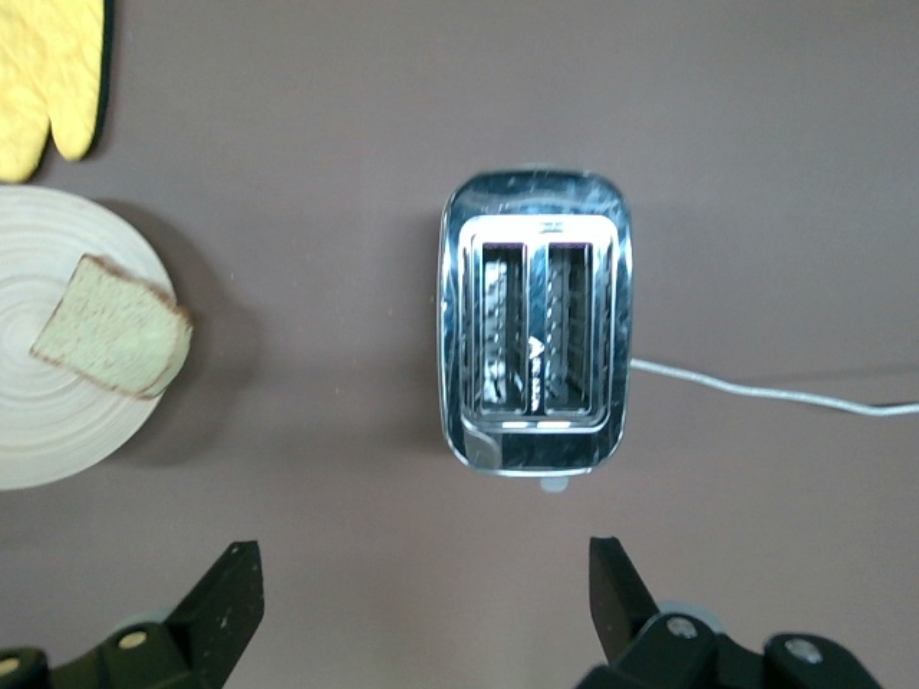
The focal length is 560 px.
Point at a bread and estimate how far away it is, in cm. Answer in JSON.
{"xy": [117, 329], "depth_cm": 61.2}
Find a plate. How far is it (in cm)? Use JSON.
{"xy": [62, 424], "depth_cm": 62.0}
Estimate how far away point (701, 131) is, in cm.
59.9
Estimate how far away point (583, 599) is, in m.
0.656
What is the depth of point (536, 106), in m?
0.597
